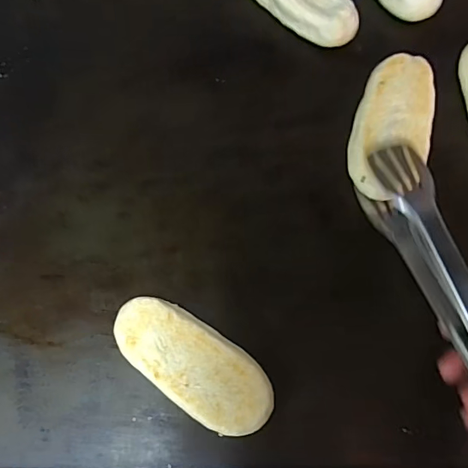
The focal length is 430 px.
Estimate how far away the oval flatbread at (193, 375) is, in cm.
35.8
